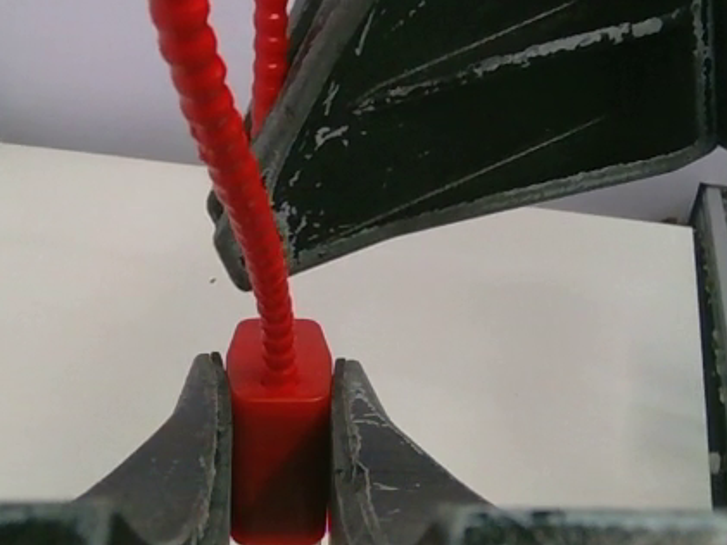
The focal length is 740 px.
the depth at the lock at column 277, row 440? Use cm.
12
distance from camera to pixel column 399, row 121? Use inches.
5
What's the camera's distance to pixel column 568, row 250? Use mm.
570
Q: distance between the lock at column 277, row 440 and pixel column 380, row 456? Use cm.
3
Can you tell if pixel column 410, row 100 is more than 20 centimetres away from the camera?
no
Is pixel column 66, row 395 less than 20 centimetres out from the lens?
no
